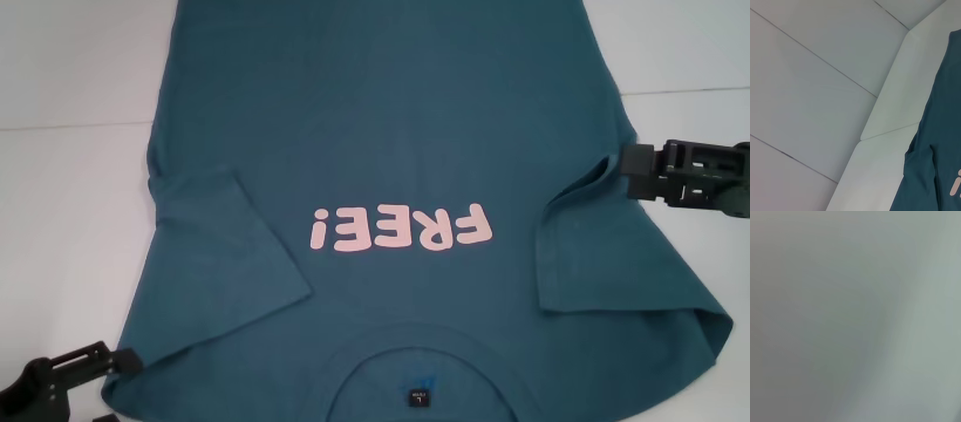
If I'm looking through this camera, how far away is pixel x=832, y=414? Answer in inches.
5.5

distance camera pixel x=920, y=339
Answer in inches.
7.0

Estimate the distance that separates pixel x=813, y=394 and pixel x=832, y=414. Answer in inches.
0.4

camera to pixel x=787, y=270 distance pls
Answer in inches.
5.0

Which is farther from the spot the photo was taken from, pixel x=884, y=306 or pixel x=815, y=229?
pixel x=884, y=306

